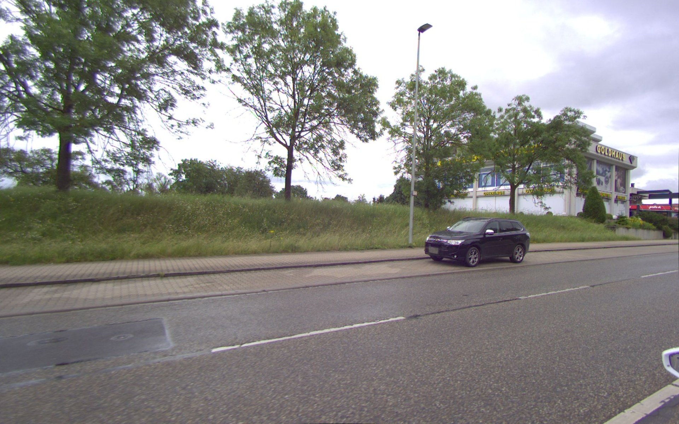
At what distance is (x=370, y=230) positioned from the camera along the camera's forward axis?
16088mm

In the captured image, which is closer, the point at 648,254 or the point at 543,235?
the point at 648,254

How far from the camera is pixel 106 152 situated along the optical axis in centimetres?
1273

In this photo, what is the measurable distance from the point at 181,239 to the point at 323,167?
895 centimetres

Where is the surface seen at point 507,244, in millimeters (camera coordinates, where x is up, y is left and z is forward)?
(-1072, -6241, 13123)

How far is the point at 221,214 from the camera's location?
16333 mm

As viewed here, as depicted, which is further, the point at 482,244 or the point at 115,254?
the point at 482,244

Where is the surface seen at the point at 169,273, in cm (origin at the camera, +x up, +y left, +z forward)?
(-147, 446, 900)

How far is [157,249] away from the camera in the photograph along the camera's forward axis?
11652 mm

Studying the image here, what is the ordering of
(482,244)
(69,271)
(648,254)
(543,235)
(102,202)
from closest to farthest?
1. (69,271)
2. (482,244)
3. (102,202)
4. (648,254)
5. (543,235)

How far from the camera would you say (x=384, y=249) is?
49.3ft

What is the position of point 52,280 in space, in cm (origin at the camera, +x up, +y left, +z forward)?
(-144, 656, 789)

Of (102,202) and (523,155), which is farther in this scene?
(523,155)

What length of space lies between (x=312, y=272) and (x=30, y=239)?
9796 mm

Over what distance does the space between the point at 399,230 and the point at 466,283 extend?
11241 millimetres

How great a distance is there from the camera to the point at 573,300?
21.9 ft

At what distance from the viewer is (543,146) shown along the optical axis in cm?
3022

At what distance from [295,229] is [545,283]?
11.2 meters

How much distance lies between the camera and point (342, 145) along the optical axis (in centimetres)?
1696

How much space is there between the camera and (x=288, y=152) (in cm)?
2030

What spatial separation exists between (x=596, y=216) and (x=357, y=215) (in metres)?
28.8

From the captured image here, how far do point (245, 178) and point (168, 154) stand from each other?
50.9 m

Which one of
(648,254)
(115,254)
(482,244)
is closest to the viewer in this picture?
(115,254)
